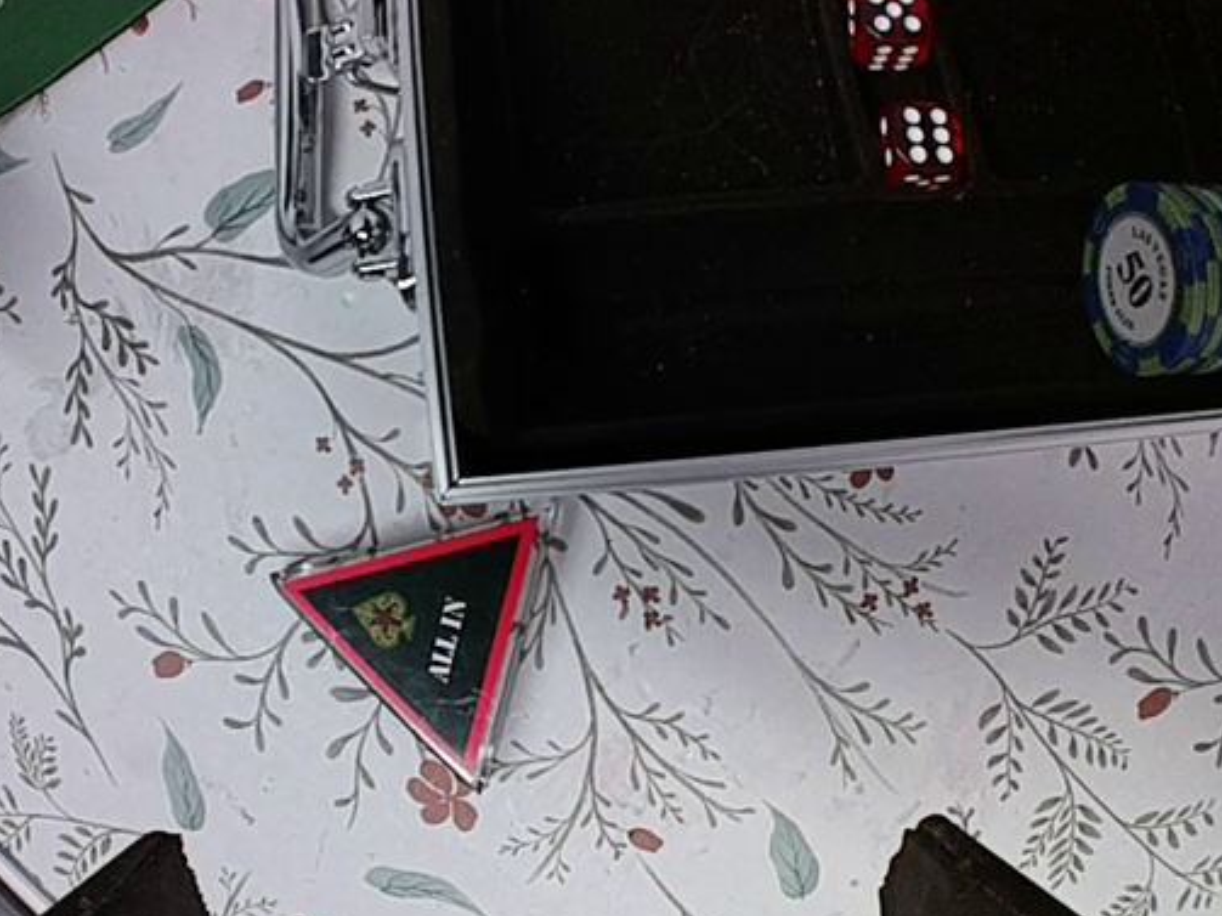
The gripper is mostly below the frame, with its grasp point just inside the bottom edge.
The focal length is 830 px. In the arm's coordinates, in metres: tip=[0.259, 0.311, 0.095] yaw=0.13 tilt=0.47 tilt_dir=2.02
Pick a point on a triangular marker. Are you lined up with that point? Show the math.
Triangular marker: at (419, 620)
Where the gripper would land: (603, 697)
Error right in the image: about -0.038 m
Error up in the image: about 0.019 m
Image right, in the arm's axes = (cos(yaw), sin(yaw)) = (cos(0.13), sin(0.13)) = (0.992, 0.130)
Image up, in the arm's axes = (-sin(yaw), cos(yaw)) = (-0.130, 0.992)
Move = error right * image right + error up * image up = -0.038 * (0.992, 0.130) + 0.019 * (-0.130, 0.992) = (-0.040, 0.014) m
New position = tip + move = (0.259, 0.311) + (-0.040, 0.014) = (0.219, 0.325) m
Length of the move = sqrt((-0.040)^2 + 0.014^2) = 0.042 m
Lined up (within 0.02 m)? 0.042 >= 0.02, so no
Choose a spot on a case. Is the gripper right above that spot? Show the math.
Case: at (640, 222)
Where the gripper would land: (603, 697)
Error right in the image: about 0.012 m
Error up in the image: about 0.098 m
Image right, in the arm's axes = (cos(yaw), sin(yaw)) = (cos(0.13), sin(0.13)) = (0.992, 0.130)
Image up, in the arm's axes = (-sin(yaw), cos(yaw)) = (-0.130, 0.992)
Move = error right * image right + error up * image up = 0.012 * (0.992, 0.130) + 0.098 * (-0.130, 0.992) = (-0.001, 0.099) m
New position = tip + move = (0.259, 0.311) + (-0.001, 0.099) = (0.258, 0.410) m
Length of the move = sqrt((-0.001)^2 + 0.099^2) = 0.099 m
Lined up (within 0.02 m)? 0.099 >= 0.02, so no
